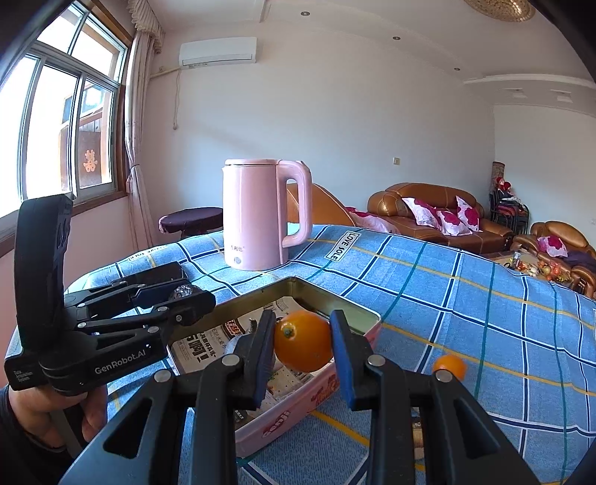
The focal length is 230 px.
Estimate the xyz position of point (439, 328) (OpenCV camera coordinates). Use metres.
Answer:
(0.191, 0.098, 0.262)

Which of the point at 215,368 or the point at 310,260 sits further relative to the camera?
the point at 310,260

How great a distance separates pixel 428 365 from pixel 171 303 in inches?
10.32

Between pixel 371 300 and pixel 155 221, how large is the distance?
95.14 inches

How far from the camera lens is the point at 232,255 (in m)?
0.45

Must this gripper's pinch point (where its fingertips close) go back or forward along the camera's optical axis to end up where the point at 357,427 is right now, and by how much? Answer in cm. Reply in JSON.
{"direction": "forward", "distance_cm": 2.3}

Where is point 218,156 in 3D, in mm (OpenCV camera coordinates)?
(-815, -1001, 2015)

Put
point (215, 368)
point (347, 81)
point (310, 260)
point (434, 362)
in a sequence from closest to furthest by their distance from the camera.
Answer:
point (215, 368)
point (434, 362)
point (310, 260)
point (347, 81)

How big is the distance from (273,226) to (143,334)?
354mm

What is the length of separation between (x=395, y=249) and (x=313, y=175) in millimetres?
2079

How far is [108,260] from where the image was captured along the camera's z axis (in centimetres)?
143.8

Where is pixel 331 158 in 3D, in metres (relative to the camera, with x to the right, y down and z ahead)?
(0.328, -1.057, 2.295)

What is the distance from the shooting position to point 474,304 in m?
0.28

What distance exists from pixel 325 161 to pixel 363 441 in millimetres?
2463

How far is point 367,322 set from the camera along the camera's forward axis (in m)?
0.25

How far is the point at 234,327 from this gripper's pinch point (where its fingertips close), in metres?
0.17

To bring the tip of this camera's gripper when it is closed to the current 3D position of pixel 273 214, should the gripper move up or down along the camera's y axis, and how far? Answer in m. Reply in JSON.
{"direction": "up", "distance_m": 0.116}

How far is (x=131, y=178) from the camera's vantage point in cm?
153.4

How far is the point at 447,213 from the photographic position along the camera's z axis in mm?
2206

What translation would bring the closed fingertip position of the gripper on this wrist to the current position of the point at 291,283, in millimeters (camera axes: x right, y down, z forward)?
(-15, 2, 200)

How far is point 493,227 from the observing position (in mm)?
2351

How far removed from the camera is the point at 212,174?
2064 mm

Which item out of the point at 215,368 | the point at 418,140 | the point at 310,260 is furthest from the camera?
the point at 418,140

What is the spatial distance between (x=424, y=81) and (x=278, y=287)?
3.52 meters

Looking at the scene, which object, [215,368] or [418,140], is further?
[418,140]

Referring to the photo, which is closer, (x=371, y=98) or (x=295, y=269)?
(x=295, y=269)

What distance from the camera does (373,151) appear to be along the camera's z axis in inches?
93.27
